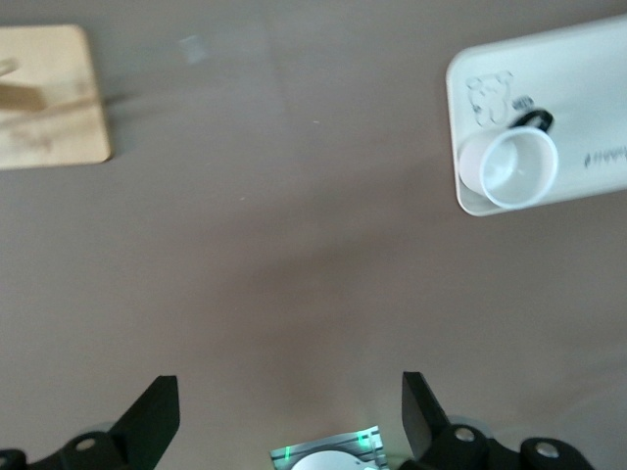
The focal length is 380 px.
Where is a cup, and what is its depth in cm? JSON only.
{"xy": [507, 165], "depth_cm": 52.9}
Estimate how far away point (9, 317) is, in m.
0.559
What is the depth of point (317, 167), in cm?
51.6
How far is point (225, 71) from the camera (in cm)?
47.5
